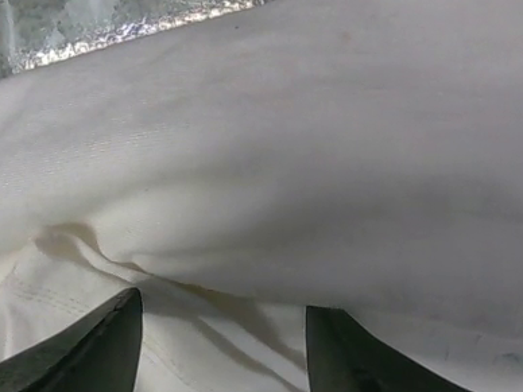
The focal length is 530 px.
Q: Please report the distance between the fingertips and the white cloth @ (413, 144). A rough figure will do.
A: That's about 7 cm.
